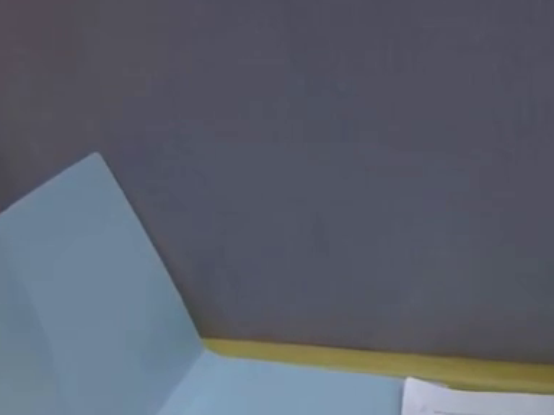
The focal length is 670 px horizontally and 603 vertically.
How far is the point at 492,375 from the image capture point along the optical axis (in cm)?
63.7

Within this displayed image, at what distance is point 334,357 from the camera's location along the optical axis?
676 millimetres

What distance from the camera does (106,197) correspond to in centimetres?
61.2

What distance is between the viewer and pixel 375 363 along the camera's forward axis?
664mm

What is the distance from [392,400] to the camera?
0.617m

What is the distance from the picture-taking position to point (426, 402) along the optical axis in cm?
61.4

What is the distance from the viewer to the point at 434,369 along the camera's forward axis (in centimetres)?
64.8
